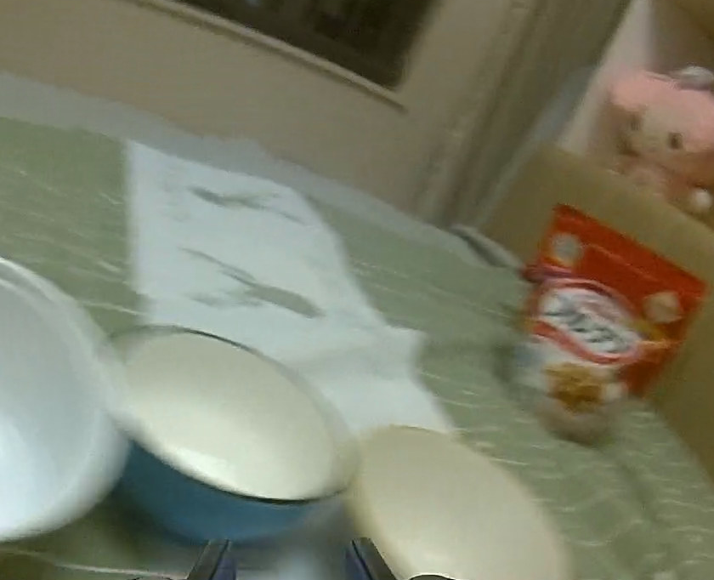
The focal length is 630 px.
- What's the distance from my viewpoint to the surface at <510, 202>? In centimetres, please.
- Estimated at 158.3 cm.
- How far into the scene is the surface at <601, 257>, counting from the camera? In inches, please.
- Around 29.7 in.
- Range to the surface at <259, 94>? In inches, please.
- About 85.2 in from the camera.
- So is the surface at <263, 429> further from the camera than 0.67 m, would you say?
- No
